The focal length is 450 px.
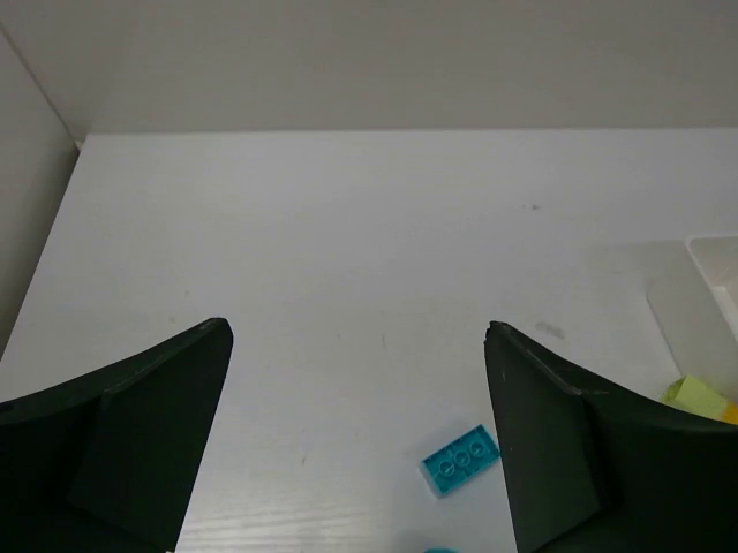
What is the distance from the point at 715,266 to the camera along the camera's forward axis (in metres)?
0.468

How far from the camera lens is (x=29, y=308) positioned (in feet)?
1.499

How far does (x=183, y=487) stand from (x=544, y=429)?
90 mm

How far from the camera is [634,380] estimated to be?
1.451ft

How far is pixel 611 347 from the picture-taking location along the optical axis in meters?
0.460

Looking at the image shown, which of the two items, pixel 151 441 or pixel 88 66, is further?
pixel 88 66

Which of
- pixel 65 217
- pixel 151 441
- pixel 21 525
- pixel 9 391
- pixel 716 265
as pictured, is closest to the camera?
pixel 21 525

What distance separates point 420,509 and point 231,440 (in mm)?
172

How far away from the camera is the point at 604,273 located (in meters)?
0.508

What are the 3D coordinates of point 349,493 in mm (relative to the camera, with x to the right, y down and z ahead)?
(-16, 179, 378)

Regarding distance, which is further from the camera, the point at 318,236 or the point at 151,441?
the point at 318,236

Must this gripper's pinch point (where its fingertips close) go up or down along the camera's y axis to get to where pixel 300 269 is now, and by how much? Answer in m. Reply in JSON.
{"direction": "up", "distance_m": 0.029}

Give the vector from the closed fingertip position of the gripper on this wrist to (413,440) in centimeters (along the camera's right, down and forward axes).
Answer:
(4.6, 12.6, 25.4)

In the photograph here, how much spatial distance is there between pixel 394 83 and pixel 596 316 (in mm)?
363

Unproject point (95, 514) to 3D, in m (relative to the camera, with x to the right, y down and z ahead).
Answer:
(-0.049, 0.042, 0.080)

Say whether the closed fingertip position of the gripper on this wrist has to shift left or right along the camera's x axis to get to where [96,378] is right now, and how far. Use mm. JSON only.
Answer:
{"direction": "left", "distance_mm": 51}

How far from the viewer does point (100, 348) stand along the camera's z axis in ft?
1.430

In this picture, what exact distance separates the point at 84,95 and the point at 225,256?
28.6 centimetres

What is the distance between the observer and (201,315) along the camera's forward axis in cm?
46.0

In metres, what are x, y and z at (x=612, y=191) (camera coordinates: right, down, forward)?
(0.313, -0.114, 0.576)

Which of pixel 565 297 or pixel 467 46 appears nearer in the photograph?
pixel 565 297

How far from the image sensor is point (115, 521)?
86 millimetres

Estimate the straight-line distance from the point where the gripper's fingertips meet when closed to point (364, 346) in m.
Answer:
0.303

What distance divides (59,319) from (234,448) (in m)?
0.229

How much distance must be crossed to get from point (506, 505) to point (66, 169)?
64.9 centimetres

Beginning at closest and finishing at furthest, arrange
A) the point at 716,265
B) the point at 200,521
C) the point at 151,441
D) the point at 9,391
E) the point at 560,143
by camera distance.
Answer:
1. the point at 151,441
2. the point at 200,521
3. the point at 9,391
4. the point at 716,265
5. the point at 560,143

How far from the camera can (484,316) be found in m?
0.473
